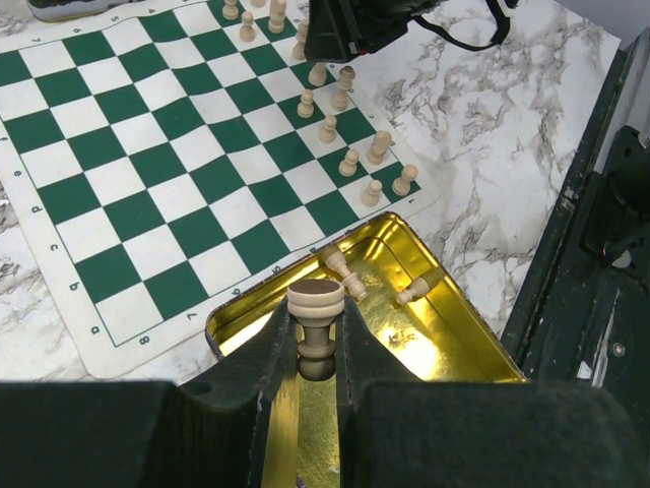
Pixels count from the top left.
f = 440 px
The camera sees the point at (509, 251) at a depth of 415mm.
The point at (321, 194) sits 402mm from the camera.
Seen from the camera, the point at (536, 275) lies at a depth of 412mm.
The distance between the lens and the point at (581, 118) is 514mm.
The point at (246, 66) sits 451mm from the camera.
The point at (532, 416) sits 32mm from the camera.
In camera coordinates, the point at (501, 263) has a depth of 407mm.
